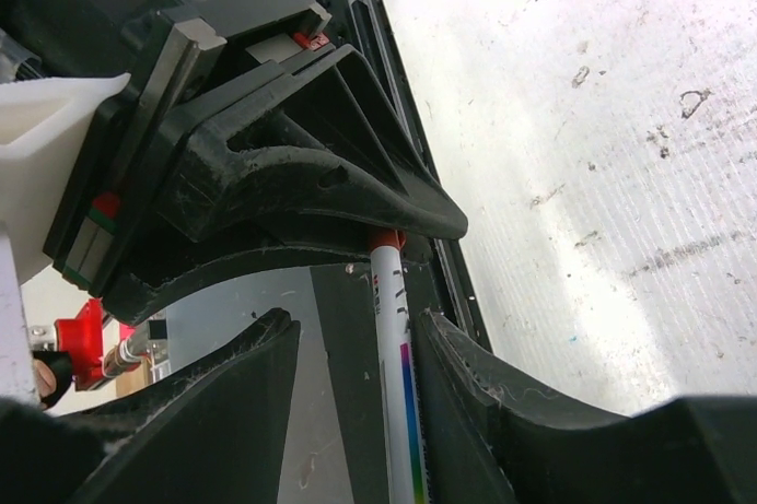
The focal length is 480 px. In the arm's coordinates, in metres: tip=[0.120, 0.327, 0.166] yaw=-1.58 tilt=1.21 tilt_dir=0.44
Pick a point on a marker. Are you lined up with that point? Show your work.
Marker: at (386, 290)
Where the gripper would land if lowered vertically: (580, 320)
Error right in the image ≈ 0.007 m, after correcting for the viewing angle (in raw pixels, the point is left of the landing spot)
Error up in the image ≈ 0.009 m
Image right, in the arm's axes = (cos(yaw), sin(yaw)) = (cos(-1.58), sin(-1.58)) = (-0.009, -1.000)
Image up, in the arm's axes = (-sin(yaw), cos(yaw)) = (1.000, -0.009)
Move = error right * image right + error up * image up = 0.007 * (-0.009, -1.000) + 0.009 * (1.000, -0.009) = (0.009, -0.007) m
New position = tip + move = (0.120, 0.327) + (0.009, -0.007) = (0.129, 0.320) m
Length of the move = sqrt(0.009^2 + (-0.007)^2) = 0.011 m
Lined up (within 0.02 m)? 0.011 < 0.02, so yes
